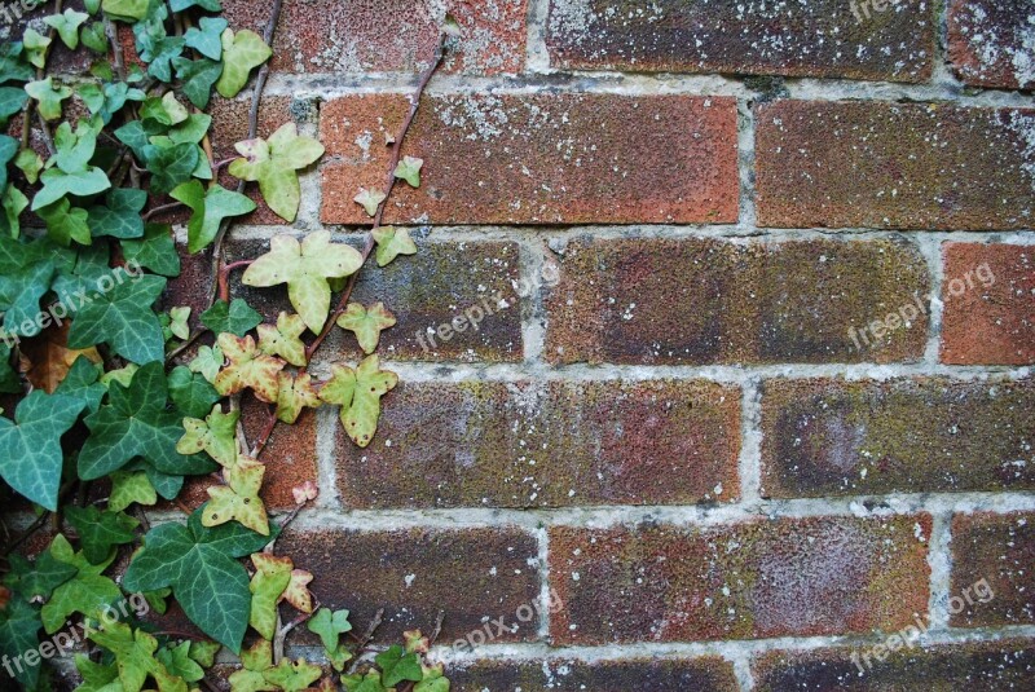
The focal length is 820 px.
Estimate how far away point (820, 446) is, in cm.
44.3
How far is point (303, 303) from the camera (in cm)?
41.9
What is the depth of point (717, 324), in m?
0.436
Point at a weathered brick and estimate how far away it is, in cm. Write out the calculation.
Position in the image: (537, 159)
Edges: (327, 151), (735, 159)
Apparent size = √((735 − 327)² + (159 − 151)²) = 408 px
True size ≈ 21.1 cm
Depth = focal length × true size ÷ apparent size = 820 × 21.1 ÷ 408 = 42.4 cm
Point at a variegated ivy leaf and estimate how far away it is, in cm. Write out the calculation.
Position in the image: (304, 272)
Edges: (245, 273), (361, 265)
Apparent size = √((361 − 245)² + (273 − 265)²) = 116 px
True size ≈ 5.9 cm
Depth = focal length × true size ÷ apparent size = 820 × 5.9 ÷ 116 = 41.7 cm
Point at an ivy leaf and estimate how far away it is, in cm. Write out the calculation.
Position in the image: (201, 573)
Edges: (149, 532), (247, 612)
Apparent size = √((247 − 149)² + (612 − 532)²) = 127 px
True size ≈ 6.5 cm
Depth = focal length × true size ÷ apparent size = 820 × 6.5 ÷ 127 = 42.0 cm
